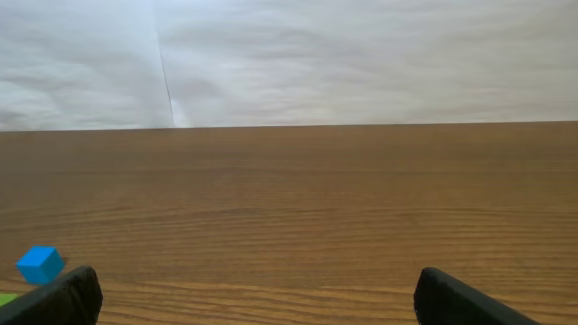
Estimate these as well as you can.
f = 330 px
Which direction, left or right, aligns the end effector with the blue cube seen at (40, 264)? Left
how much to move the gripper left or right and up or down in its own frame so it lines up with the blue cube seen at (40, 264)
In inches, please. 8.5 inches left, then 5.8 inches down
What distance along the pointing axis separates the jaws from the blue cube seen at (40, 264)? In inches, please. Around 6.5 inches
